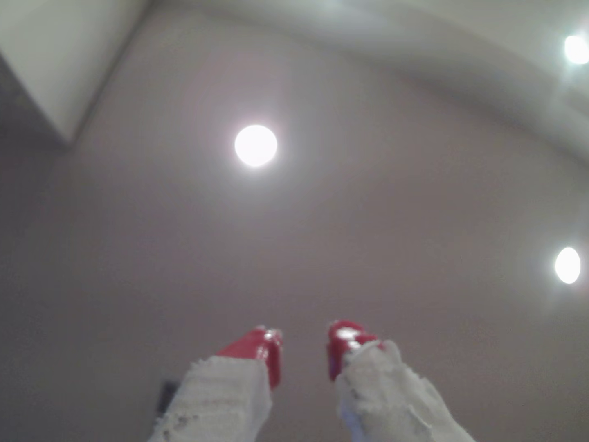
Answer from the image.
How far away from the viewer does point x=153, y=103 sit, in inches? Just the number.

74.8

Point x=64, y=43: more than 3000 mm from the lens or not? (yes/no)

No

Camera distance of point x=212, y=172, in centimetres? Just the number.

186.7

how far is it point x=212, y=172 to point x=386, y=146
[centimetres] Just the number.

69.3

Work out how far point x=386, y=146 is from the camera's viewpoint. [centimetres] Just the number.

198.4

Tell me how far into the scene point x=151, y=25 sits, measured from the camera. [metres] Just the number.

1.980

